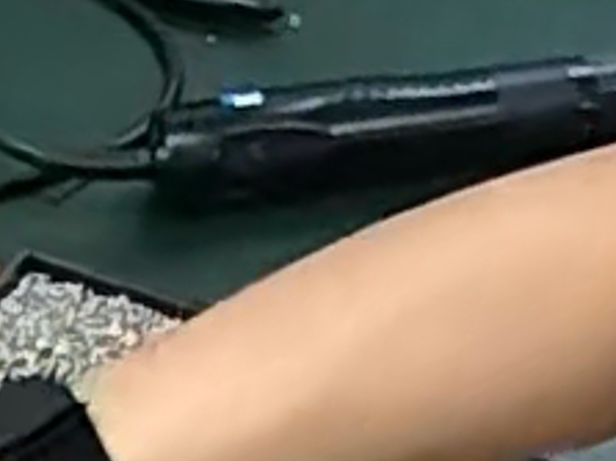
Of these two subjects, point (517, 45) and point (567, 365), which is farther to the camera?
point (517, 45)

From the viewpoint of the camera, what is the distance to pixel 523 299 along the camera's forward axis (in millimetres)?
348

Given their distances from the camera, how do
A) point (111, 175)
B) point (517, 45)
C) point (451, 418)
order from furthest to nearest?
point (517, 45)
point (111, 175)
point (451, 418)

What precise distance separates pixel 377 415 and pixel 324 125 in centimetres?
27.3

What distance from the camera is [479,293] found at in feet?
1.139

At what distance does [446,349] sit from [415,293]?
13 millimetres

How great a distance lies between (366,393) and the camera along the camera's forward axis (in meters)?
0.348

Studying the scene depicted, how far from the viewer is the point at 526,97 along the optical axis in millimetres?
642

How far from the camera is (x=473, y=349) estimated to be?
34.8cm

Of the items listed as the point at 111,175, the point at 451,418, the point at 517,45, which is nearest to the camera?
the point at 451,418

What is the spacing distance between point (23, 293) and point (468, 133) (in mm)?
189

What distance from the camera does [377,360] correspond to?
1.139ft

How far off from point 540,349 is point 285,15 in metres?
0.378

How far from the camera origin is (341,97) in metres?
0.615

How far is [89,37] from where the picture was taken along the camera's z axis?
2.257ft

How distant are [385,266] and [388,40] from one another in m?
0.378

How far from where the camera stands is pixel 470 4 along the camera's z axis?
767 mm

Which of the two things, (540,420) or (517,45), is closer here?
(540,420)

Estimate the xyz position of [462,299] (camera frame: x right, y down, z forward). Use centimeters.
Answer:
(3.3, 1.5, 34.7)

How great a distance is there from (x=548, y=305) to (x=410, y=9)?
0.422 metres

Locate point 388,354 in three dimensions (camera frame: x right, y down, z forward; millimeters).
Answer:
(17, 26, 347)

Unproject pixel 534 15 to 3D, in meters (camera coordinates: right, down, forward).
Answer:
(0.107, -0.102, 0.772)
